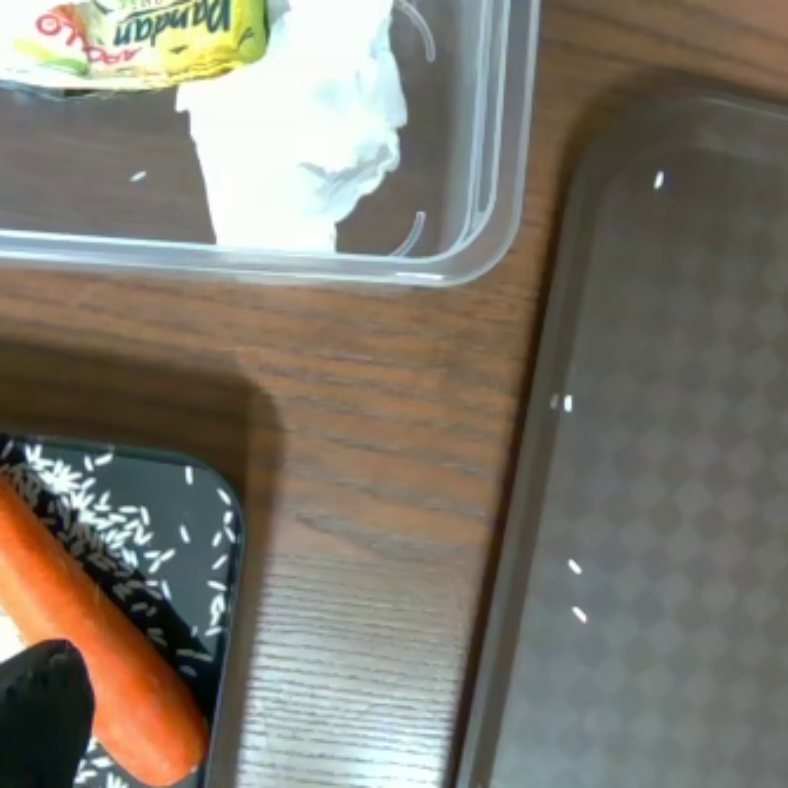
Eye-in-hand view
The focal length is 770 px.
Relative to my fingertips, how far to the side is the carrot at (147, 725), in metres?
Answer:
Left by 0.098 metres.
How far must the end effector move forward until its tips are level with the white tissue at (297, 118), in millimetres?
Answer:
Around 191 millimetres.
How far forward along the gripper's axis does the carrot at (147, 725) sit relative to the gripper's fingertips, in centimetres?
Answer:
Around 10.4 centimetres.
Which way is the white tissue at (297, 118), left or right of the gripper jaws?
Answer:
Left.
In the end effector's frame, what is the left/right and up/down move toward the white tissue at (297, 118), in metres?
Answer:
Left by 0.050 metres, then up by 0.047 metres.
